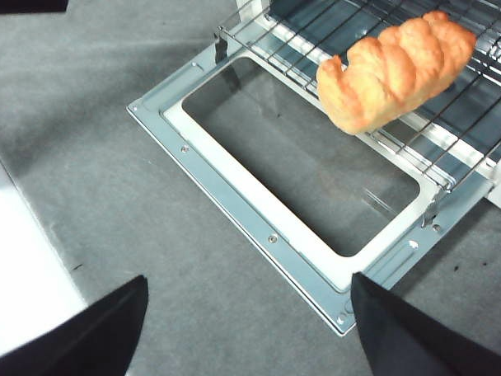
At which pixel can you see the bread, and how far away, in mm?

<399, 69>, 243mm

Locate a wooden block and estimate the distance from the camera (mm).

Not visible.

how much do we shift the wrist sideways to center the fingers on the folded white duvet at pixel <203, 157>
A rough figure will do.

Not in the image.

